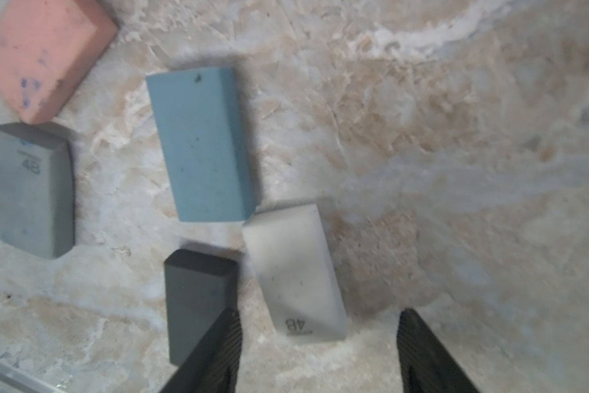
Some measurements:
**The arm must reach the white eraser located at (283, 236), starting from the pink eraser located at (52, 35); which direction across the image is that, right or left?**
right

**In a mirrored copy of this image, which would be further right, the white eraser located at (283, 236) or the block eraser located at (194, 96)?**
the block eraser

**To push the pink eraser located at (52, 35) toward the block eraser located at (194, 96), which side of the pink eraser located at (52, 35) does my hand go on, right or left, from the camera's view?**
left

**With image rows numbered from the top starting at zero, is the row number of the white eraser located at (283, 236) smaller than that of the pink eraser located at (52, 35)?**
no

